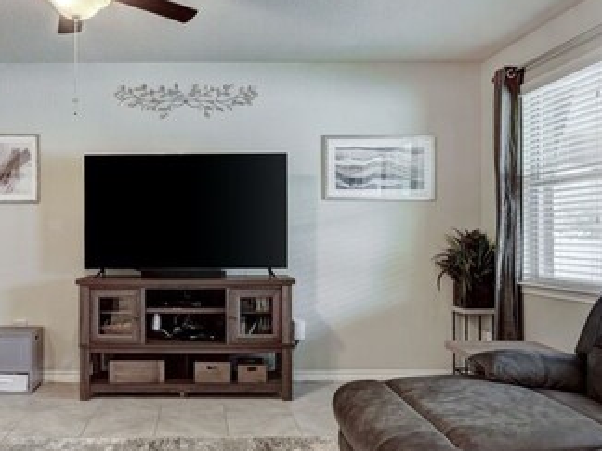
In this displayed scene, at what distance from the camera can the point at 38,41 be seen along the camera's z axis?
155 inches

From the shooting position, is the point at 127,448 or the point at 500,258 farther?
the point at 500,258

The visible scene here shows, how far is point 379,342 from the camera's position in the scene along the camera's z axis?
493 cm

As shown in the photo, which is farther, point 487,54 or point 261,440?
point 487,54

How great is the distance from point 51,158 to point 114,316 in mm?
1448

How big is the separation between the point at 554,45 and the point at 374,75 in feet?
4.28

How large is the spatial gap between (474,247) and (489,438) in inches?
103

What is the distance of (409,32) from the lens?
4.22 metres

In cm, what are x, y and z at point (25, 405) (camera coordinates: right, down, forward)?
(-196, 129, 380)

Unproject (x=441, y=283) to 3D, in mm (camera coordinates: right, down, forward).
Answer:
(1101, 470, 5010)

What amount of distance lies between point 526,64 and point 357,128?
4.11 feet

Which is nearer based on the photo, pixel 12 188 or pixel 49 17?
pixel 49 17

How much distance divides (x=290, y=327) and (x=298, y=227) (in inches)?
36.1

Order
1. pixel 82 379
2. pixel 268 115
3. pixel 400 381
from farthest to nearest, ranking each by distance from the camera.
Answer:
1. pixel 268 115
2. pixel 82 379
3. pixel 400 381

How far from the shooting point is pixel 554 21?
4145 mm

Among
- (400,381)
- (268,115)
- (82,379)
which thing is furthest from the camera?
(268,115)

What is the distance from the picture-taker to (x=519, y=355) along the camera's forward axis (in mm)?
3146

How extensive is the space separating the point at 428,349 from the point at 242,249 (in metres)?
1.82

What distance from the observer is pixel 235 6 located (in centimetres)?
353

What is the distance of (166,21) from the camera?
12.1ft

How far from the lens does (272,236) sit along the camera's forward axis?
435 cm

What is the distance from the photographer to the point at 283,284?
13.8ft

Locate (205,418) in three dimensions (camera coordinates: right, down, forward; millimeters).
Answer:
(-640, 1271, 3730)
